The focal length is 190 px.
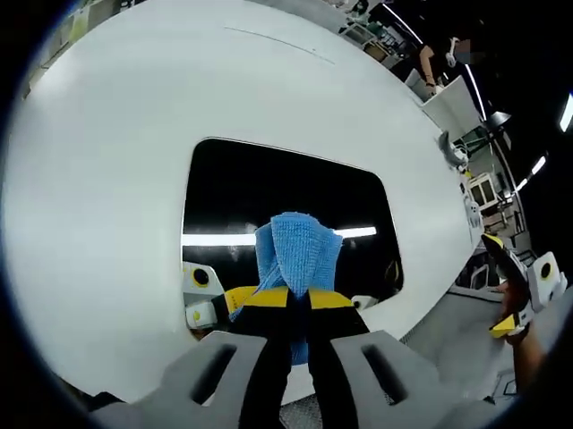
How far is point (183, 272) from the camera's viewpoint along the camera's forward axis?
109mm

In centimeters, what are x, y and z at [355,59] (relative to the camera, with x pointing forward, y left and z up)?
(57.1, -25.7, 63.5)

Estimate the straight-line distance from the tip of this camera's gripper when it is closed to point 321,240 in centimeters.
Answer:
3.7

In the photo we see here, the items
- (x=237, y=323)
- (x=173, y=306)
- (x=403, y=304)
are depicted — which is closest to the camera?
(x=237, y=323)

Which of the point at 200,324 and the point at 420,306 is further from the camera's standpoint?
the point at 420,306

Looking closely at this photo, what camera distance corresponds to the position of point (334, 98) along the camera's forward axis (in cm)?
28.9

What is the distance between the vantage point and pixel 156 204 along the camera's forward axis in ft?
0.374

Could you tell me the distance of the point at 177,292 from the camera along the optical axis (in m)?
0.103

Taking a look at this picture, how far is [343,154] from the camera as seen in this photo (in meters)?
0.234

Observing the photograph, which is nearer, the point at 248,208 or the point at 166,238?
the point at 166,238

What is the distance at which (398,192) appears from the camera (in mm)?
274

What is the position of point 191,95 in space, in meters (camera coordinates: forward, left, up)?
(0.159, 0.114, 0.129)

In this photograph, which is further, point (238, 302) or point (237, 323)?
point (238, 302)

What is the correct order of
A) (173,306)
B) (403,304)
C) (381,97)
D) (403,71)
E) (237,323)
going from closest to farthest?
(237,323), (173,306), (403,304), (381,97), (403,71)

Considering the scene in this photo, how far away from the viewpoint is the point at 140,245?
0.325ft

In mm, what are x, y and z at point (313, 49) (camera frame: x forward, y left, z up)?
(382, -54, 450)

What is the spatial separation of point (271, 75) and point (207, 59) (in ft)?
0.346

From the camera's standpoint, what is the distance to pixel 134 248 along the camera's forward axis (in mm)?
96

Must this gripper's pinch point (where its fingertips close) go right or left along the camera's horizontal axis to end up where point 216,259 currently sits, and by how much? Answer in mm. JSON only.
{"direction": "left", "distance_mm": 52}

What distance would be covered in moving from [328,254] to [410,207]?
0.229 m

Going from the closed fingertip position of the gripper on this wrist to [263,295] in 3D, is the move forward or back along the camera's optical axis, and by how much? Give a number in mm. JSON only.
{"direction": "back", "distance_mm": 22}

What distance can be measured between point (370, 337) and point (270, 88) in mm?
278

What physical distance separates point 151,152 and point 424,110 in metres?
1.294

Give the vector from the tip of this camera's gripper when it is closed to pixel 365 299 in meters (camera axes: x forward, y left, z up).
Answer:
(0.044, -0.075, -0.039)

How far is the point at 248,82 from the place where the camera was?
0.674 ft

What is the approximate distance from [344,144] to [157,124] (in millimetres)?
229

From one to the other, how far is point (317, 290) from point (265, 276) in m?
0.036
